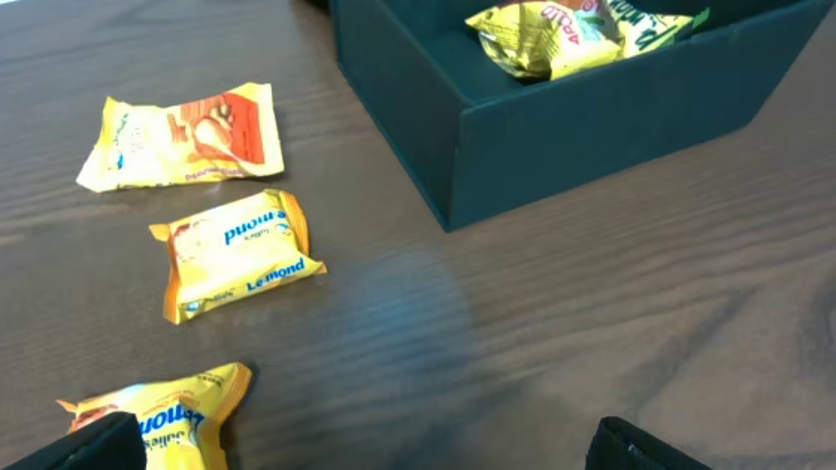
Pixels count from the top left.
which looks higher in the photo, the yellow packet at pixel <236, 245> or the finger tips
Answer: the yellow packet at pixel <236, 245>
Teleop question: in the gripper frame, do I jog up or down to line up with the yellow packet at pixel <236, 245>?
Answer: down
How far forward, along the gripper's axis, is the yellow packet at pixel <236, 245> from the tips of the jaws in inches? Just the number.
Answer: 5.9
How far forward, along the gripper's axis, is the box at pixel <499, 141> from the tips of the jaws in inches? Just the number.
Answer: 6.0
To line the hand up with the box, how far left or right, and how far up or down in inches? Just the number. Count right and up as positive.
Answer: (+2.5, +1.1)
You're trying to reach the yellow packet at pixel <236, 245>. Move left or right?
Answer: left
